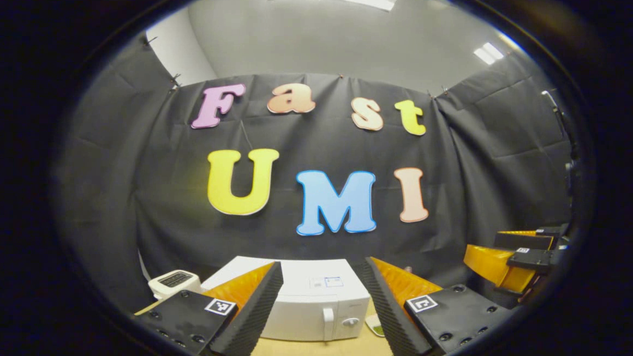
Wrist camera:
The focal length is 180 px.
Input: Q: distance between point (219, 66) and the white microwave at (312, 305)?
[1] 525 cm
[2] 108 cm
[3] 183 cm
[4] 310 cm
Output: 4
Input: the camera and the white microwave at (312, 305) more than 18 cm apart?
[1] No
[2] Yes
Output: 2
Input: I'd like the distance from the camera to point (434, 178).
[1] 83 cm
[2] 331 cm
[3] 165 cm
Output: 1
Input: the depth at point (219, 66)?
[1] 55 cm
[2] 82 cm
[3] 181 cm
[4] 122 cm
Output: 3
